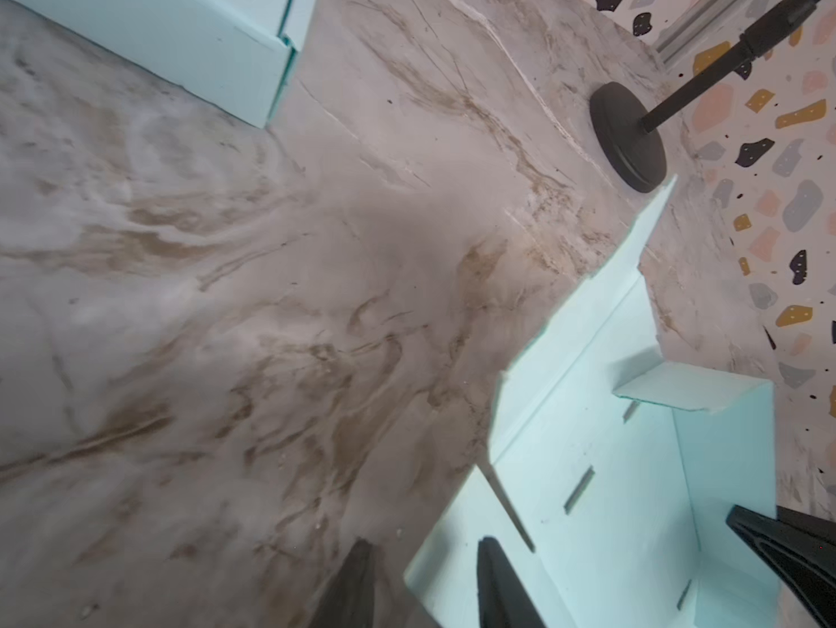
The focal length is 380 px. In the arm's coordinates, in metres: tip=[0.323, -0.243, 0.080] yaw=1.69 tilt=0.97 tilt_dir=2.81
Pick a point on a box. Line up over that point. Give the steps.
Box: at (633, 441)
Going straight down, the gripper lands at: (325, 546)
Error right in the picture ~ 0.111 m
Error up in the picture ~ 0.037 m
Picture right, in the arm's axes = (cos(yaw), sin(yaw)) = (cos(1.69), sin(1.69)) = (-0.119, 0.993)
Picture up, in the arm's axes = (-sin(yaw), cos(yaw)) = (-0.993, -0.119)
Move = error right * picture right + error up * picture up = 0.111 * (-0.119, 0.993) + 0.037 * (-0.993, -0.119) = (-0.050, 0.106) m
New position = tip + move = (0.323, -0.243) + (-0.050, 0.106) = (0.273, -0.137) m
Length of the move = sqrt((-0.050)**2 + 0.106**2) = 0.117 m
Lined up before the move (within 0.02 m)? 0.117 >= 0.02, so no
